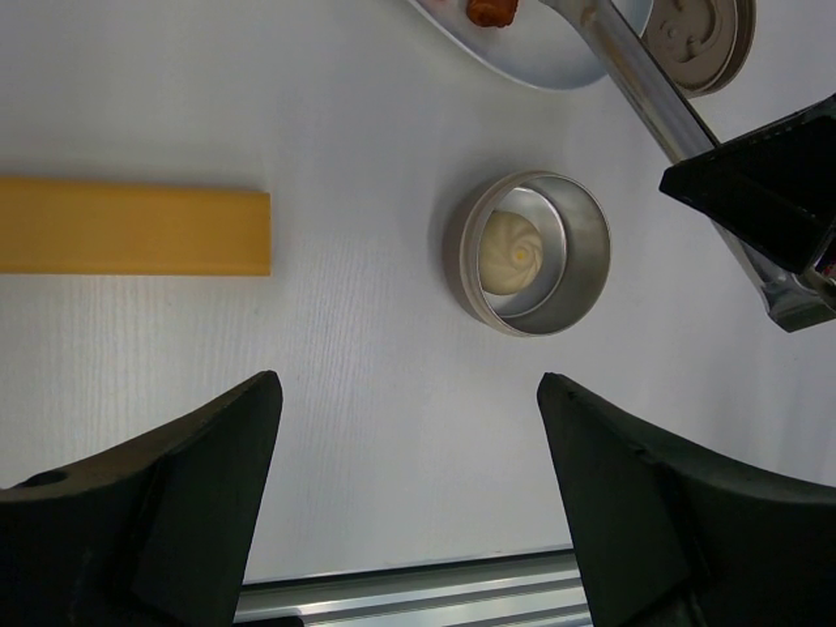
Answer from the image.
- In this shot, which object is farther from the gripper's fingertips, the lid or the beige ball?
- The lid
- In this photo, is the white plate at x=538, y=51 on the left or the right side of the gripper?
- Right
